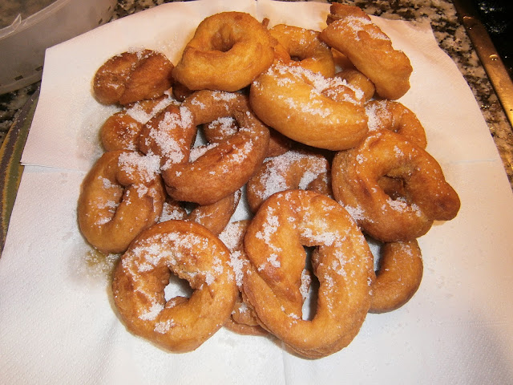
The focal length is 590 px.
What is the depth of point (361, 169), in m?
0.349
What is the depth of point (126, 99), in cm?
39.5
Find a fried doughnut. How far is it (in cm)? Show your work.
Location: (288, 269)
Opposite edges: (290, 190), (325, 354)
Size in pixels = √((325 − 290)² + (354 − 190)²) = 168 px
Real size ≈ 9.3 cm
Distance = focal length × real size ÷ size in pixels = 590 × 9.3 ÷ 168 = 32.7 cm
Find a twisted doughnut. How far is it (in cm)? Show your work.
Location: (377, 200)
Opposite edges: (333, 159), (454, 216)
Size in pixels = √((454 − 333)² + (216 − 159)²) = 134 px
Real size ≈ 8.0 cm
Distance = focal length × real size ÷ size in pixels = 590 × 8.0 ÷ 134 = 35.2 cm
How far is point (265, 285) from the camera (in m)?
0.322
